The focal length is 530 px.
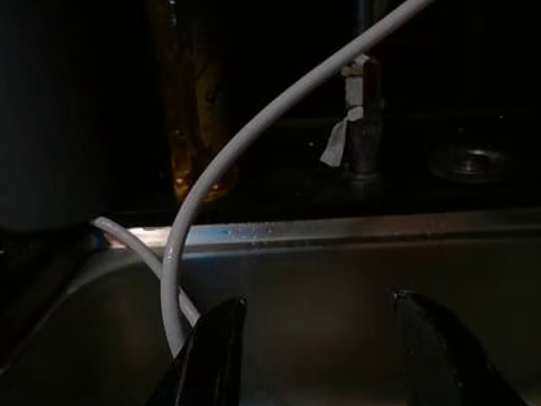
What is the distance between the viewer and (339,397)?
0.497m

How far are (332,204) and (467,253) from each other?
122 millimetres

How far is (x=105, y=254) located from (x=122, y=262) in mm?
22

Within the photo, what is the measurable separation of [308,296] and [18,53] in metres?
0.299

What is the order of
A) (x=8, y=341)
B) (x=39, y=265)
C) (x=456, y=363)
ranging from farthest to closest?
(x=39, y=265)
(x=8, y=341)
(x=456, y=363)

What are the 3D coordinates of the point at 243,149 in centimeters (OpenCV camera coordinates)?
(-1.8, -3.5, 34.9)

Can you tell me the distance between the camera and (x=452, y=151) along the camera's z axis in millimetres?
503

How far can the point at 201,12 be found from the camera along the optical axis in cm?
43.6

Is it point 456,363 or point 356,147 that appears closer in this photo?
point 456,363

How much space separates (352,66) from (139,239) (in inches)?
9.29

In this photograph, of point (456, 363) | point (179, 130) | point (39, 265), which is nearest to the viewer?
point (456, 363)

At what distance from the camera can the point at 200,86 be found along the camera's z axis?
17.75 inches

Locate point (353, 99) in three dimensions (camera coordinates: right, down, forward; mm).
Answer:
(72, -89, 454)

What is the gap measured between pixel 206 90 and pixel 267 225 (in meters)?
0.127

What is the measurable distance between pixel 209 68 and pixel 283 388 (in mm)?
304

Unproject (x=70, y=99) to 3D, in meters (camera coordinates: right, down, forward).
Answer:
(-0.159, -0.082, 0.426)

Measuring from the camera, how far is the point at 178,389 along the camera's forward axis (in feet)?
0.245

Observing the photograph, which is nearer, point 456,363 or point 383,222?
point 456,363

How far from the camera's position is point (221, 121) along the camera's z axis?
47.7 cm

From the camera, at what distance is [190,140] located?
1.524 ft

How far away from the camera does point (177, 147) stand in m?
0.472

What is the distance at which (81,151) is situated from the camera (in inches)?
17.43

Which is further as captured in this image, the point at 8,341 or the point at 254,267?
the point at 254,267
